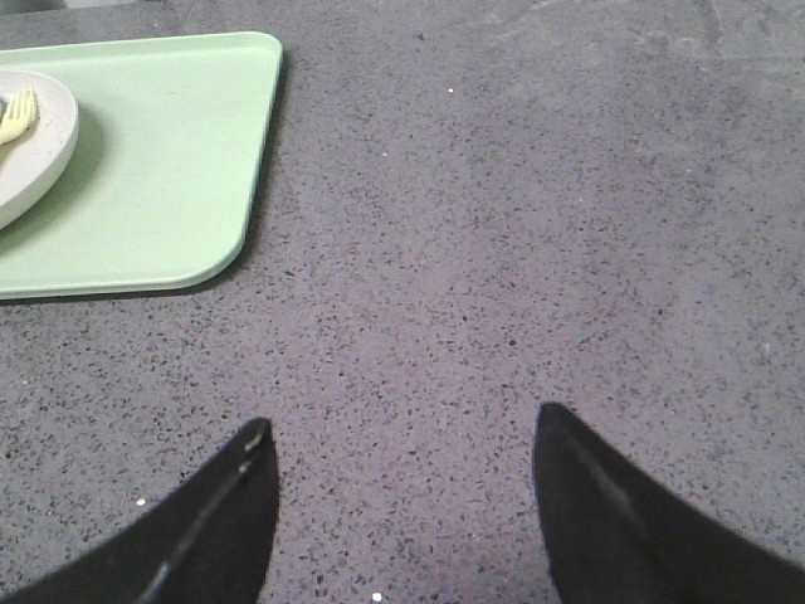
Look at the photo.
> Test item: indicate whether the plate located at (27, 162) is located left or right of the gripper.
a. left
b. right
a. left
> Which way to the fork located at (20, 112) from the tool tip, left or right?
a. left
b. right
a. left
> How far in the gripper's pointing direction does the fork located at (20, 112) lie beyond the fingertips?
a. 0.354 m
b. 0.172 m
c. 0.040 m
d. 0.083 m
a. 0.354 m
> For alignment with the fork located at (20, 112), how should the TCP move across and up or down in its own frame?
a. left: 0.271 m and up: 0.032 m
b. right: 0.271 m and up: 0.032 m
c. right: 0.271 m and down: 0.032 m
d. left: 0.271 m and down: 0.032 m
a. left: 0.271 m and up: 0.032 m
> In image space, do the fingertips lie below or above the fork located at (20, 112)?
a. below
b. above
a. below
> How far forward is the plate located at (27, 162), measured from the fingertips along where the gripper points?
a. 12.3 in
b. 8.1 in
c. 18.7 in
a. 12.3 in
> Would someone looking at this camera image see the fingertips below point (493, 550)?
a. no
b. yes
a. no
